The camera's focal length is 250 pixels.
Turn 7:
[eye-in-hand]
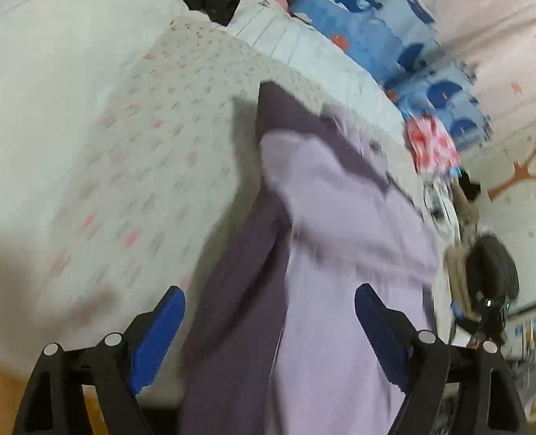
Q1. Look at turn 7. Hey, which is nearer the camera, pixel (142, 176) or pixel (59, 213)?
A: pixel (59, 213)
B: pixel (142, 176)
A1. A

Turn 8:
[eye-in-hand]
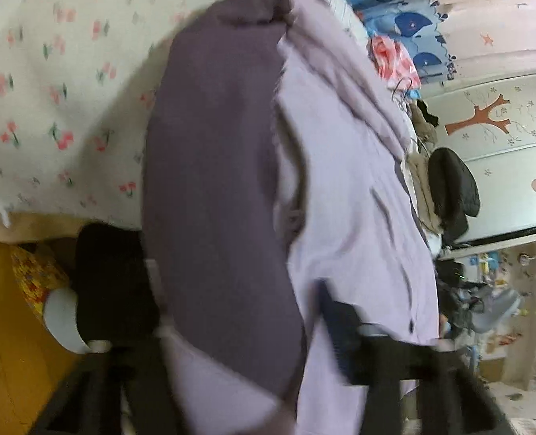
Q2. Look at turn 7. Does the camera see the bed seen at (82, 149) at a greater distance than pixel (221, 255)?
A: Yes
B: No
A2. B

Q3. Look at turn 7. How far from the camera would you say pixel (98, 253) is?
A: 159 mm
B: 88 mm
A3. A

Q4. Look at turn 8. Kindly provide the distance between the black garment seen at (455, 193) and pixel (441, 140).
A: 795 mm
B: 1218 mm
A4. B

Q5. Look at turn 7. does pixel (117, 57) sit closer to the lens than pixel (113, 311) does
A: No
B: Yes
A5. A

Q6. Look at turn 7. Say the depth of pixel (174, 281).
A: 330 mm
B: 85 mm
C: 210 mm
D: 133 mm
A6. C

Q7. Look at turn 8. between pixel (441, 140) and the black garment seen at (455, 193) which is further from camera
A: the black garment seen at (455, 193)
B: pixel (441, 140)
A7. B

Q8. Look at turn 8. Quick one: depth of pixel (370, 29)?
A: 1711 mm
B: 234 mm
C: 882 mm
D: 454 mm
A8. C

